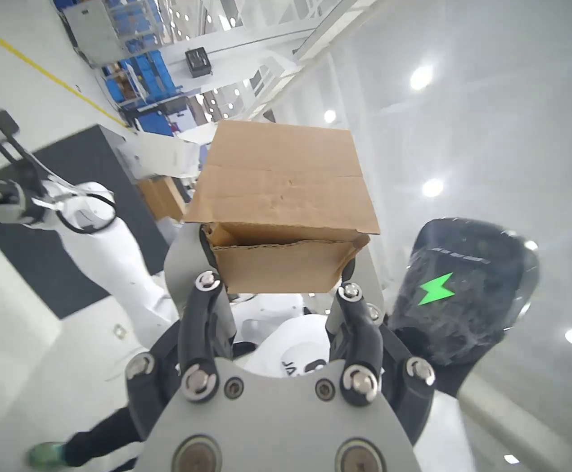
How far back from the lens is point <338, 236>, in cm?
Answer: That's 9.6 cm.
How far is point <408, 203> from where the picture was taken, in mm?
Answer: Approximately 6324 mm.
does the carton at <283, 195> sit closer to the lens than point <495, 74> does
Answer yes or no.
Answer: Yes.
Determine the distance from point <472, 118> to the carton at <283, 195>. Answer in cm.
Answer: It comes to 626.1 cm.
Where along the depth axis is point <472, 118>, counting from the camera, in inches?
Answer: Roughly 170.7 in from the viewpoint.
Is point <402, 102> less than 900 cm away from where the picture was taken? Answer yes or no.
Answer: Yes.
